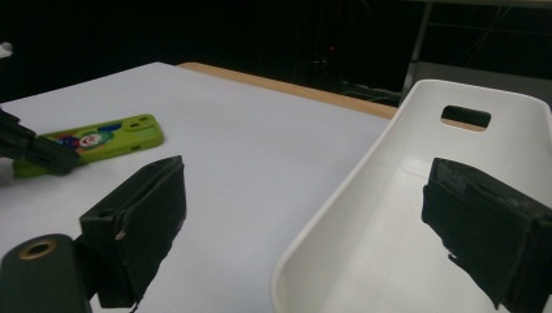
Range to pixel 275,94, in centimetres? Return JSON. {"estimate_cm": 49}
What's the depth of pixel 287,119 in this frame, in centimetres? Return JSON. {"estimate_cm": 41}
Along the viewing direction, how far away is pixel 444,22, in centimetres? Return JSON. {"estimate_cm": 155}
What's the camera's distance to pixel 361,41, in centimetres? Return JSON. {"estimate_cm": 203}
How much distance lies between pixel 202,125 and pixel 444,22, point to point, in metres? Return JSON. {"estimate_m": 1.70}
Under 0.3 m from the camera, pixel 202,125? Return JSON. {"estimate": false}
